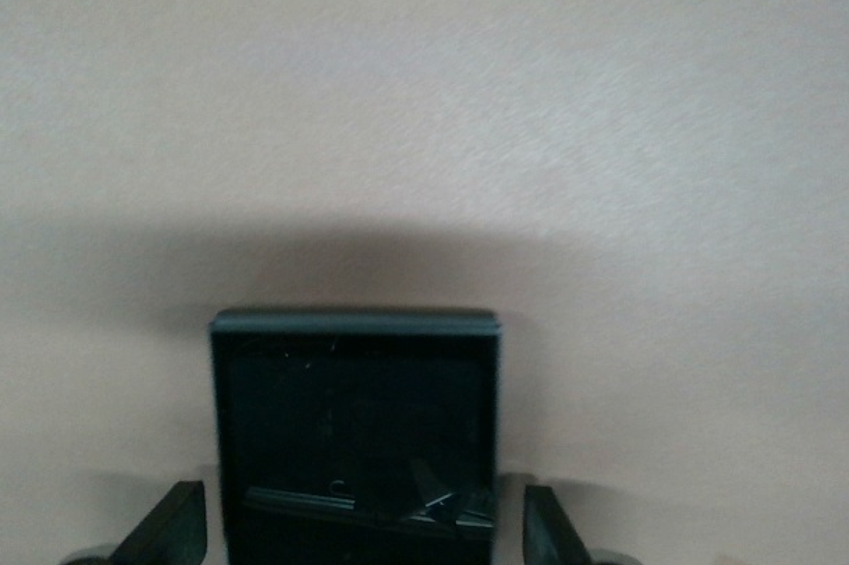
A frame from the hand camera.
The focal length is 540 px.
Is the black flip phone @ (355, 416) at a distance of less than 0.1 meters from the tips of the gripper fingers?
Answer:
Yes.
